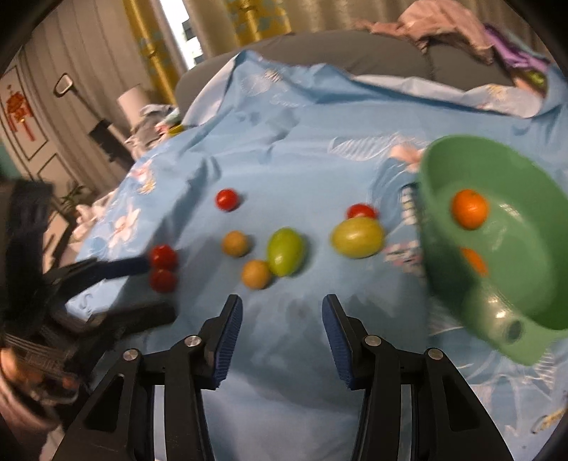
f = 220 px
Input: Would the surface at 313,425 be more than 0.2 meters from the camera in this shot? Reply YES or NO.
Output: NO
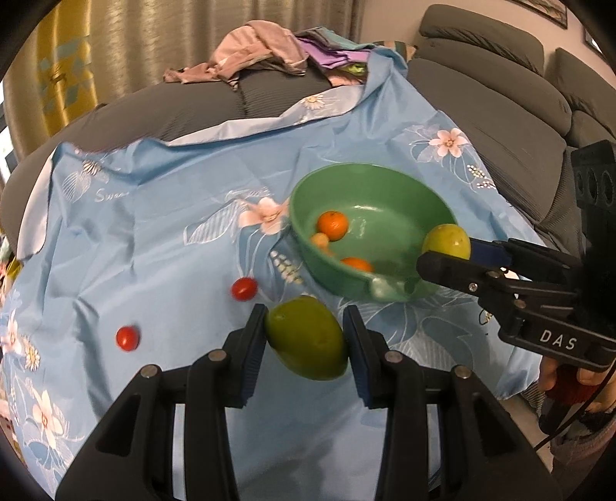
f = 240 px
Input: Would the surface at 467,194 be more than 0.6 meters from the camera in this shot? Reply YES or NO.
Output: NO
